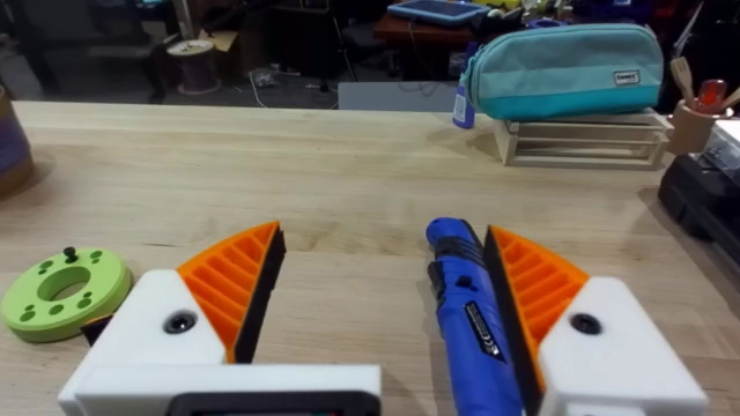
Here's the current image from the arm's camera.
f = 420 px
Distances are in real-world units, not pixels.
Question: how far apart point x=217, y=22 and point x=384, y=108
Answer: Approx. 2.23 m.

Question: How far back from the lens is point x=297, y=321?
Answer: Approx. 0.34 m.

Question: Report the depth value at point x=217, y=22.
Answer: Approx. 3.08 m.

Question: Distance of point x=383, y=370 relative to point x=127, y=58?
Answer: Approx. 1.98 m.

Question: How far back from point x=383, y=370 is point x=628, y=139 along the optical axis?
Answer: Approx. 0.20 m.

